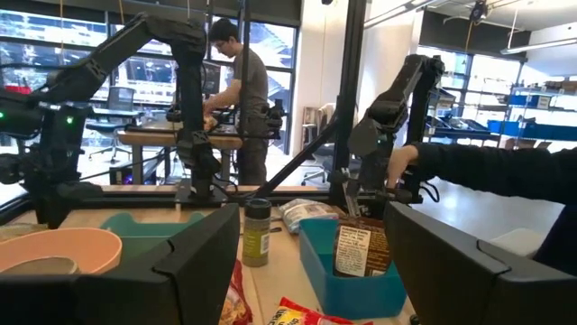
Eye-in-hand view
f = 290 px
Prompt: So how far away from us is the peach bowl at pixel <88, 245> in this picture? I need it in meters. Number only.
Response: 0.400

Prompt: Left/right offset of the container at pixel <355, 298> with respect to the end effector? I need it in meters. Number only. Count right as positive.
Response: +0.072

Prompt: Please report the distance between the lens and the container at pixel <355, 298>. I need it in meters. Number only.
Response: 0.368

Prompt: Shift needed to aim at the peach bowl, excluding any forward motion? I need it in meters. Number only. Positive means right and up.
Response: -0.290, -0.185

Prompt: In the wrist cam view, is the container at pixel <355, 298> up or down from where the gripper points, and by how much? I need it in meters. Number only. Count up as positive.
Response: -0.228

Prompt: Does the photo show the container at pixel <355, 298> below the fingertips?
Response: yes

